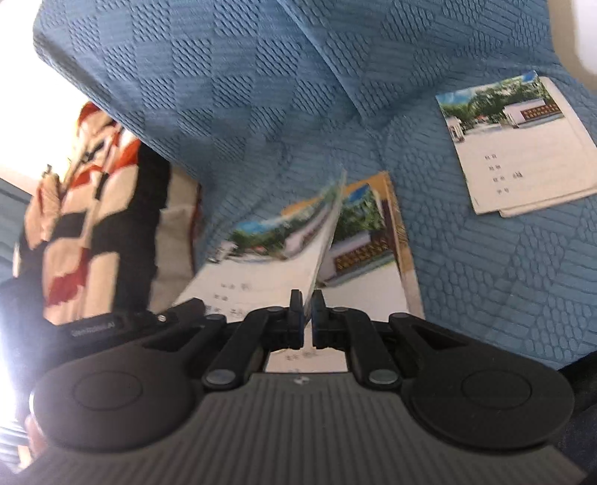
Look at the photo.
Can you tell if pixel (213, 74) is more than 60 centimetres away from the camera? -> no
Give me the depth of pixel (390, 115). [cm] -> 37.1 centimetres
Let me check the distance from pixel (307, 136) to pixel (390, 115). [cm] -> 14.9 centimetres
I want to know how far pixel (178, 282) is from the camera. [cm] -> 47.4 centimetres
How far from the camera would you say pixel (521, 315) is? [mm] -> 194 millimetres
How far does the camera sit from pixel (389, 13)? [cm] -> 24.8 centimetres
